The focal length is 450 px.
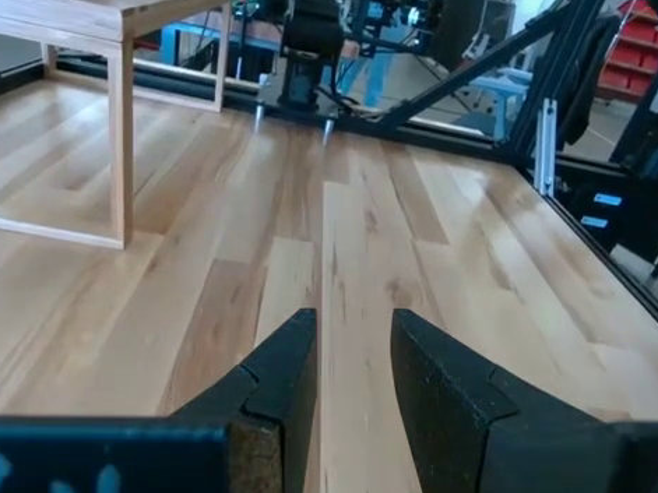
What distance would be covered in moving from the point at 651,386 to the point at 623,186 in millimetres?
522

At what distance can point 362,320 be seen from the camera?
0.334 metres

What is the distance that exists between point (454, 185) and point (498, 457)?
58.6 cm

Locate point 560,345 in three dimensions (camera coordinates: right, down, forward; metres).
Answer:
(0.184, 0.079, 0.360)

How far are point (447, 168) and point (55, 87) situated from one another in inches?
22.47

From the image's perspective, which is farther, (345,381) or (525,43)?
(525,43)

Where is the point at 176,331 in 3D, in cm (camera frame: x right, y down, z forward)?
(-9.7, 5.4, 28.5)

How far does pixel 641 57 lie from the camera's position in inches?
211.17

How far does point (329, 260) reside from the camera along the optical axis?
393 millimetres

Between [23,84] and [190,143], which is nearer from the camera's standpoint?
[190,143]

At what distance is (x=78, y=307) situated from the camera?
0.928ft

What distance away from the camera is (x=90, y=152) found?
0.469m

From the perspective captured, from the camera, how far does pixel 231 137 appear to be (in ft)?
1.954

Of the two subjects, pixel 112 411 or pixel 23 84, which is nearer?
pixel 112 411

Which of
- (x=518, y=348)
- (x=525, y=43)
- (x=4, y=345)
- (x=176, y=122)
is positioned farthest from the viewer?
(x=525, y=43)

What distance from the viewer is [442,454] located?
2.99 inches

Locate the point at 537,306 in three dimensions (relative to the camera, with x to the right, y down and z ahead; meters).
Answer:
(0.183, 0.053, 0.401)

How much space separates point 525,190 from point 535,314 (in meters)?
0.324

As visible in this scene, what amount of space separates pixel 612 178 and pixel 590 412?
576 millimetres

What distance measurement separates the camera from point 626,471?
3.9 centimetres

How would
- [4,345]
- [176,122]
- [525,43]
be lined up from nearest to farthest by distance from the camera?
1. [4,345]
2. [176,122]
3. [525,43]

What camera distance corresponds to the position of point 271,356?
0.077 m

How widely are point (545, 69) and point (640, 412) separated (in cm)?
54.1
